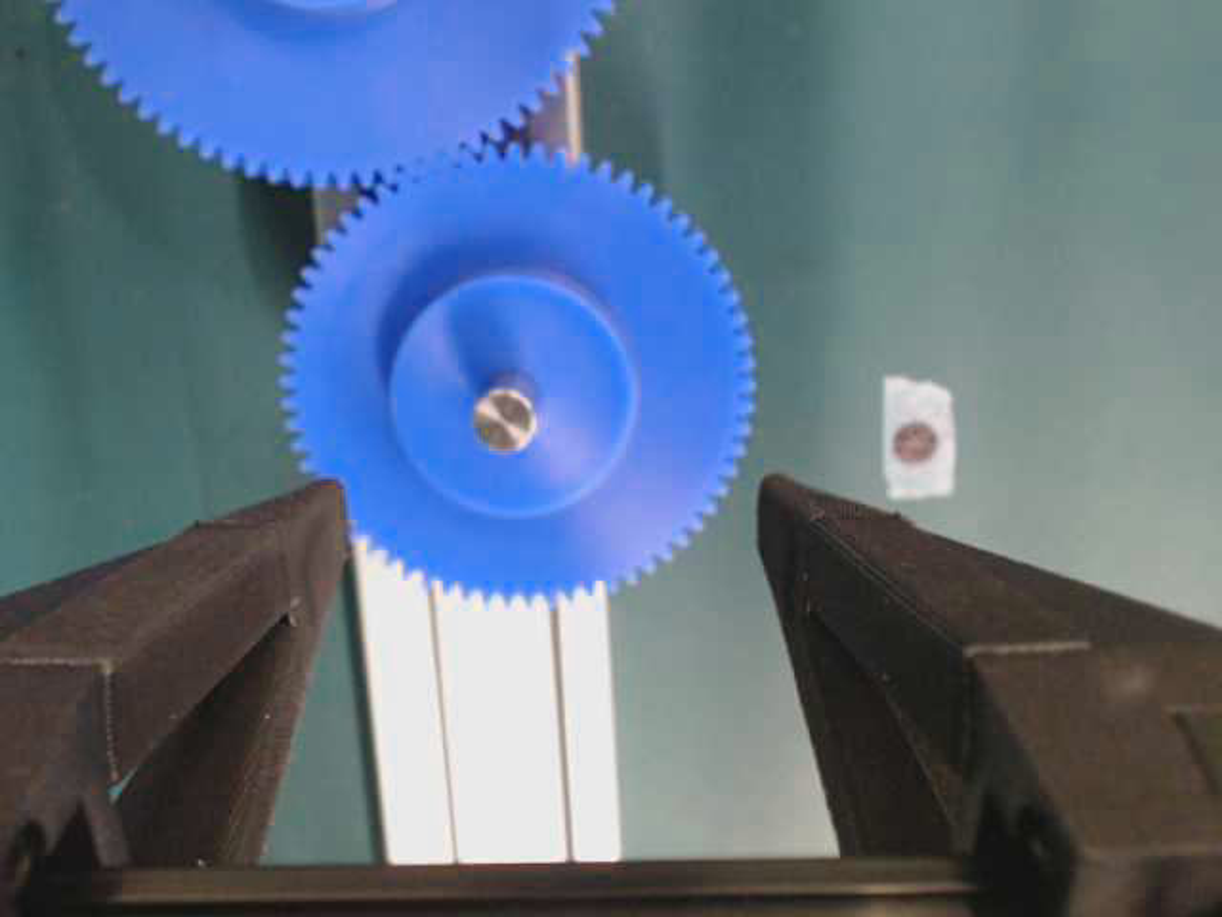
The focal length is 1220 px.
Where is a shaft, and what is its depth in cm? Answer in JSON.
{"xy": [505, 417], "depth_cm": 23.3}
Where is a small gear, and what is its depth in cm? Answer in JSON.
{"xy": [516, 373], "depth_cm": 24.9}
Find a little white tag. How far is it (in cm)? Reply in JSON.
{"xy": [919, 436], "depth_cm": 31.7}
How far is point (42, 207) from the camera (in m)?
0.307
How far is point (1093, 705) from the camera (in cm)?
9.0
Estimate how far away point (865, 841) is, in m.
0.124
